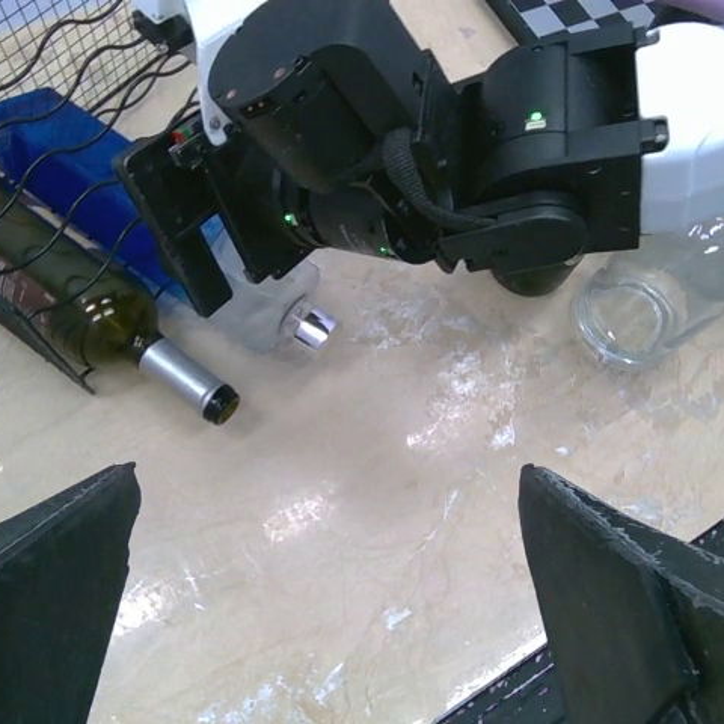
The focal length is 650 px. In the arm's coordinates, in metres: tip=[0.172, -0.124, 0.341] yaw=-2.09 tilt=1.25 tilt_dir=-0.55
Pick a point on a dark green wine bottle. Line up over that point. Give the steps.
Dark green wine bottle: pixel (97, 325)
Going straight down, the gripper lands at: (300, 590)
Offset right in the picture: about -0.146 m
Offset up in the picture: about 0.162 m
Picture right, in the arm's axes = (cos(yaw), sin(yaw)) = (cos(-2.09), sin(-2.09)) = (-0.496, -0.868)
Picture up, in the arm's axes = (-sin(yaw), cos(yaw)) = (0.868, -0.496)
Move = offset right * picture right + offset up * picture up = -0.146 * (-0.496, -0.868) + 0.162 * (0.868, -0.496) = (0.213, 0.046) m
Goal = tip + move = (0.172, -0.124) + (0.213, 0.046) = (0.385, -0.078) m
Length of the move = sqrt(0.213^2 + 0.046^2) = 0.218 m
Lined up before moving (within 0.02 m)? 0.218 >= 0.02, so no
